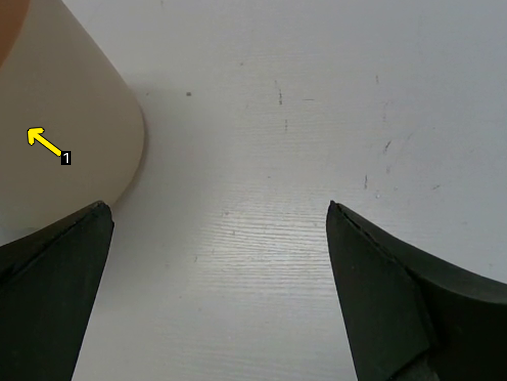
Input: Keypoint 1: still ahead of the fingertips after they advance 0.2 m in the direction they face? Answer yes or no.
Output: No.
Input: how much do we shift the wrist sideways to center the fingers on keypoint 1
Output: 0.147 m to the left.
